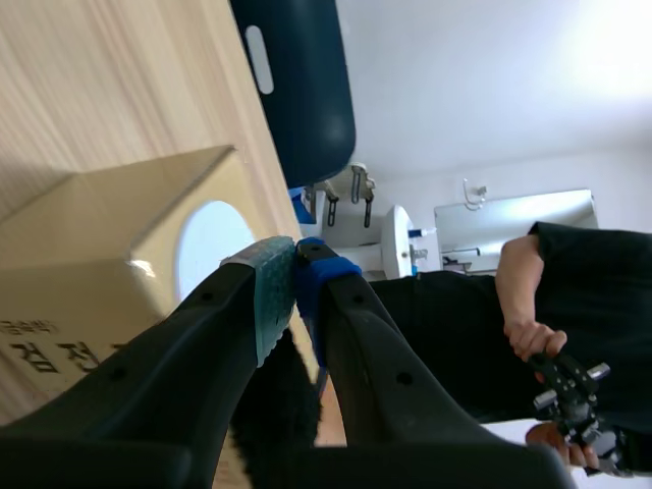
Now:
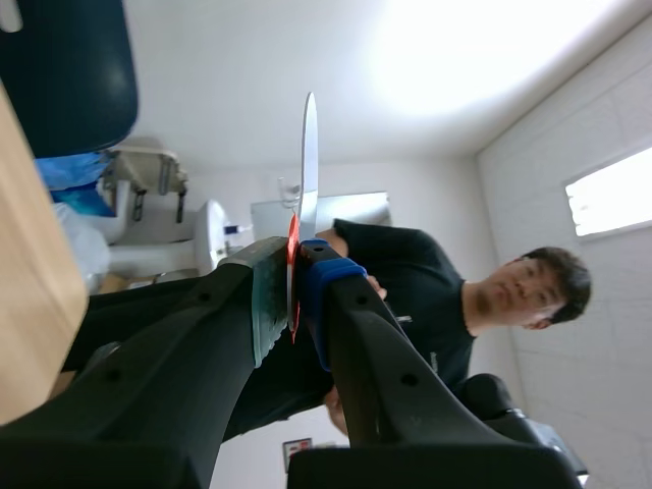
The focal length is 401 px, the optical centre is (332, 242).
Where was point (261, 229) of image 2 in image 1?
[443, 232]
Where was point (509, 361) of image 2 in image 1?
out of view
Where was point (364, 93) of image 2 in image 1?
[564, 82]
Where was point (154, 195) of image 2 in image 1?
[345, 202]
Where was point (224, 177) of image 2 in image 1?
[408, 182]
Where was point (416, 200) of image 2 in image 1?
[630, 196]
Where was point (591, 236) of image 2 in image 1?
out of view
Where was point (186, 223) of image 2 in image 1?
[374, 227]
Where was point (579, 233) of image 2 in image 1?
out of view
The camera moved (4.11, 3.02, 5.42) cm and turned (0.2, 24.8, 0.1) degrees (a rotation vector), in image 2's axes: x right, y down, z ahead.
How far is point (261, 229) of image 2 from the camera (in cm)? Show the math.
Match in image 1: (443, 232)
Lens distortion: small
Without the rotation = (443, 232) rotated by (-0.2, -24.8, -0.1) degrees = (266, 234)
Disparity in x = 266 - 261 = 5 px, too small to triangulate
Depth by eye ≈ 278.6 cm
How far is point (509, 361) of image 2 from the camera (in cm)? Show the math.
Match in image 1: out of view, so can't triangulate
Depth by eye ≈ 283.7 cm
